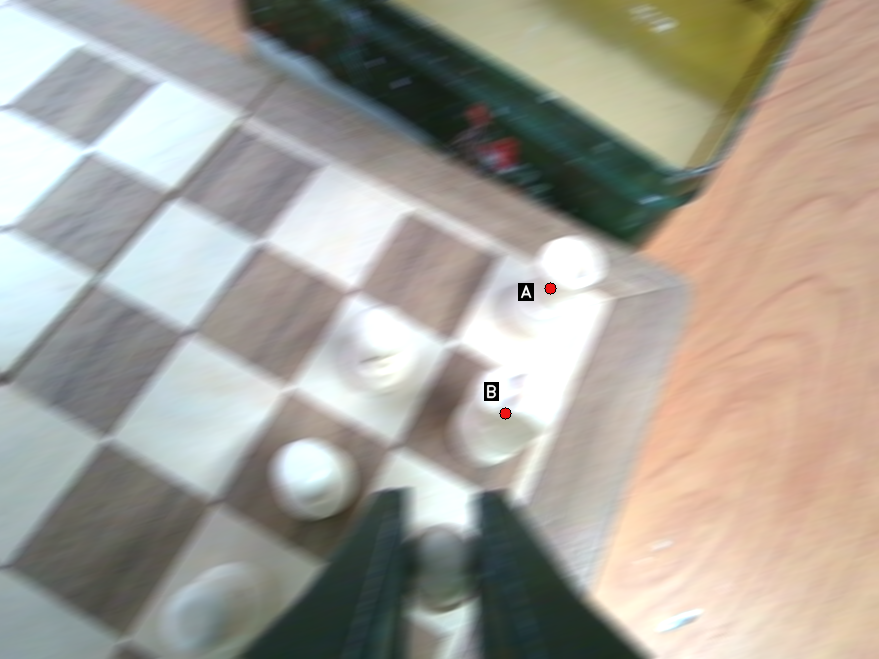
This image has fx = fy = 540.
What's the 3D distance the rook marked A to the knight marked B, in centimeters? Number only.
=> 3.6
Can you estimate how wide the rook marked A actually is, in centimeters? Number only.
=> 1.1
